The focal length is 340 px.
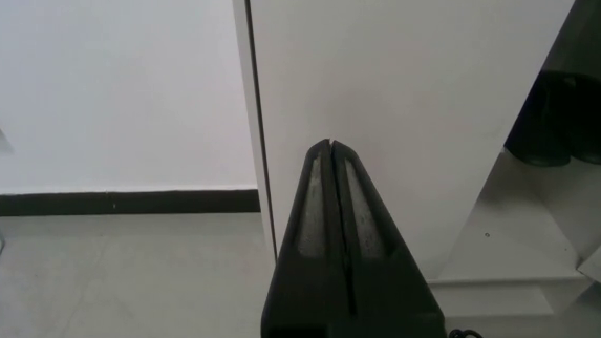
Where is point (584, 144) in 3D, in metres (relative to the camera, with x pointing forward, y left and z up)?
(0.385, -0.319, 0.028)

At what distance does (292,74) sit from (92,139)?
1.708 feet

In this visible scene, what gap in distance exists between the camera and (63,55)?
0.523 m

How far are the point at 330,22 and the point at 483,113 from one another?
15.7 centimetres

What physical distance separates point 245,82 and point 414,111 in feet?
0.464

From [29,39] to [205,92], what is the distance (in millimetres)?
256

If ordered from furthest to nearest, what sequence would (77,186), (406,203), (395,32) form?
(77,186), (406,203), (395,32)

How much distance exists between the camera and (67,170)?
0.678 meters

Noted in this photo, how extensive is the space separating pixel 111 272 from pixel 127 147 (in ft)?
0.781

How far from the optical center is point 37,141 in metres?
0.630

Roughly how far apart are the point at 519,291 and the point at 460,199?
361mm

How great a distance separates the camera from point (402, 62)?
0.852 feet

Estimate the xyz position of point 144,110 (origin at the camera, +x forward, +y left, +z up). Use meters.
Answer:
(0.588, 0.264, 0.099)

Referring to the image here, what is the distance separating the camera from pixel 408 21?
0.239m

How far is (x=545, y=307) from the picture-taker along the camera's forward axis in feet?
1.925

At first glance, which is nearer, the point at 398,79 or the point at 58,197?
the point at 398,79

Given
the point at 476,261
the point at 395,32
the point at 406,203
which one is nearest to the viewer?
the point at 395,32

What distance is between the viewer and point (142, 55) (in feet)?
1.711

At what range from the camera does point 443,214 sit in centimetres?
38.7

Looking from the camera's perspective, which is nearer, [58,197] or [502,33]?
[502,33]

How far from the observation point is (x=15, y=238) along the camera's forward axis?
0.716 m

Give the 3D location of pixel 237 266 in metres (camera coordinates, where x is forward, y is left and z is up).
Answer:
(0.662, 0.119, -0.184)

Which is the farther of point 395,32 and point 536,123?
point 536,123
